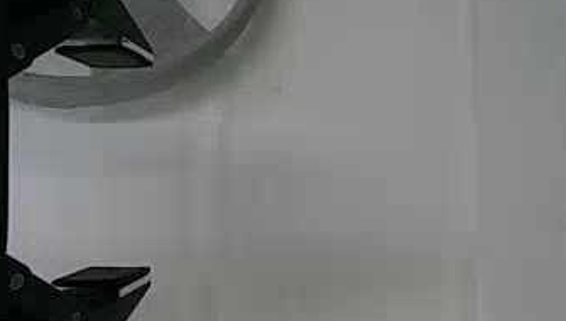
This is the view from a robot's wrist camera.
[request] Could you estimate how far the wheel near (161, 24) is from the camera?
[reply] ~0.283 m.
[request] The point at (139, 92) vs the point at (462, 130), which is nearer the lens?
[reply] The point at (139, 92).
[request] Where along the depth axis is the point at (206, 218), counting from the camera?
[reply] ~0.300 m.
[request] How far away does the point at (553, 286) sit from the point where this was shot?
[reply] ~0.418 m.
